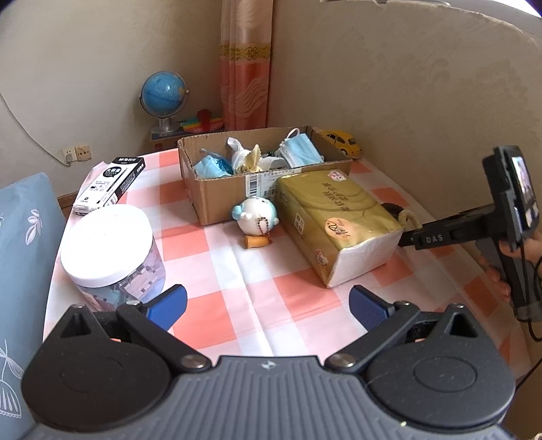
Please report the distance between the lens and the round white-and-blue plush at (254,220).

Around 10.9 inches

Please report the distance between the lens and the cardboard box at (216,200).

Around 11.5 inches

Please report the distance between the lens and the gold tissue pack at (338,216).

Around 9.9 inches

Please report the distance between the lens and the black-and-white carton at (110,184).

Around 13.7 inches

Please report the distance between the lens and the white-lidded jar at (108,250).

Around 7.5 inches

